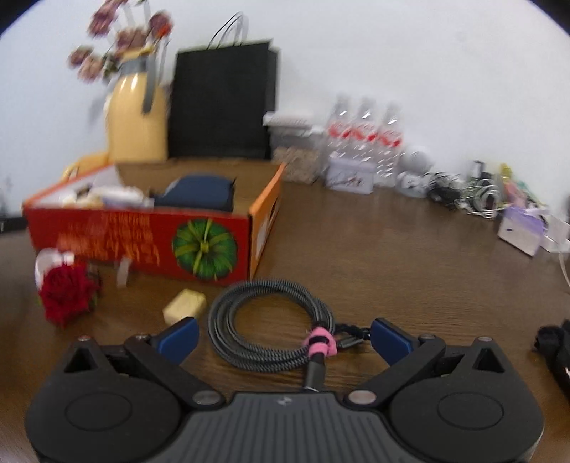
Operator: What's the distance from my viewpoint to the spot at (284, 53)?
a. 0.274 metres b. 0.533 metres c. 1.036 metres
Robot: b. 0.533 metres
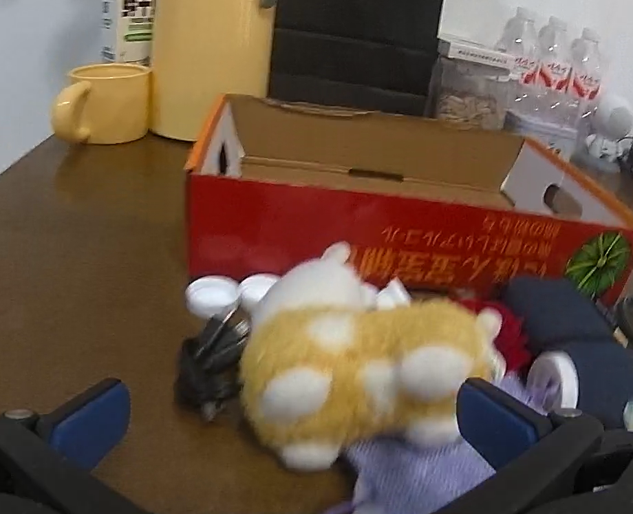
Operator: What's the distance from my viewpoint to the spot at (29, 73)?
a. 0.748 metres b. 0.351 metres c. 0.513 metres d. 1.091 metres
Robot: a. 0.748 metres
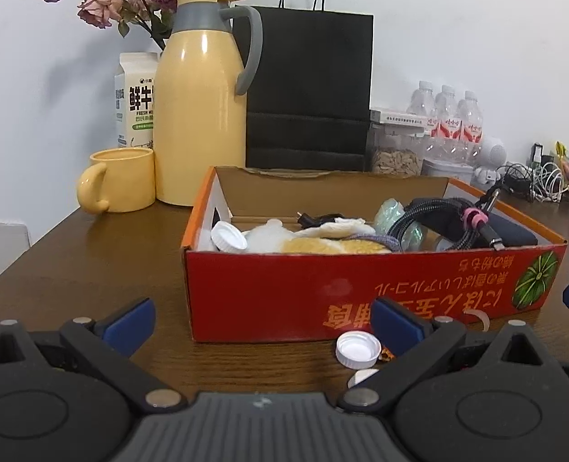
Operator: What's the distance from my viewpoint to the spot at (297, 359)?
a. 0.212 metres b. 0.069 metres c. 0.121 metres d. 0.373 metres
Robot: a. 0.212 metres
